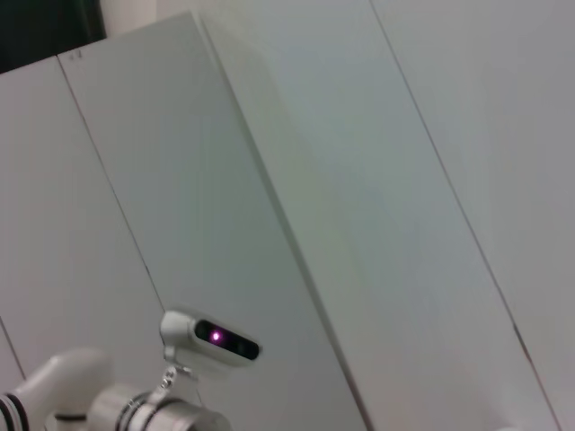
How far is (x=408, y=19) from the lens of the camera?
614 mm

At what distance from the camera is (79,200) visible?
1387mm

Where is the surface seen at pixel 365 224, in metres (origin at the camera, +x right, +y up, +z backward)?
(0.123, -0.012, -0.931)

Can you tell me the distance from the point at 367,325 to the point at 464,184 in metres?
0.564

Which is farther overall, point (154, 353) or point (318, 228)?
point (154, 353)

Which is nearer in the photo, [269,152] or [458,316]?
[458,316]

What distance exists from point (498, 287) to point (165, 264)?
3.091 feet

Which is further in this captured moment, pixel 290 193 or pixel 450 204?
pixel 290 193

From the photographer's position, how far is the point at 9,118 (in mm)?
1378

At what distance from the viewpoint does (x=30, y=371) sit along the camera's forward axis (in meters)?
1.356

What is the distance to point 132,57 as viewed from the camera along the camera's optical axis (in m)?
1.415

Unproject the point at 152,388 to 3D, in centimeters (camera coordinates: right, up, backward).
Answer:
(-35.7, -43.1, -138.6)

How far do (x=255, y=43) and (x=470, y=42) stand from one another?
1.997ft

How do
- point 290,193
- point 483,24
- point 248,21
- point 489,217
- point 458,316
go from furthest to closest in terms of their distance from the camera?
point 290,193 → point 248,21 → point 458,316 → point 489,217 → point 483,24

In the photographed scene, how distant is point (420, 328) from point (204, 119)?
2.683 feet

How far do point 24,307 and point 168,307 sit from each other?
34.7 centimetres

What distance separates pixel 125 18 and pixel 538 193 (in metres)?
2.216

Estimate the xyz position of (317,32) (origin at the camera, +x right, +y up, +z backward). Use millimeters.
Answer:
(36, 275, -809)

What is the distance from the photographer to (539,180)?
0.527 m

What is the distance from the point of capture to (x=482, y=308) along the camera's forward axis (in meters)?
0.702

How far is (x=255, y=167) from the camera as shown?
143.1cm

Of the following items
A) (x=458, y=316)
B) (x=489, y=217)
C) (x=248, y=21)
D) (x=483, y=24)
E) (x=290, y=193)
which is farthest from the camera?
(x=290, y=193)

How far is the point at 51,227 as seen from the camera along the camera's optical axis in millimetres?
1377
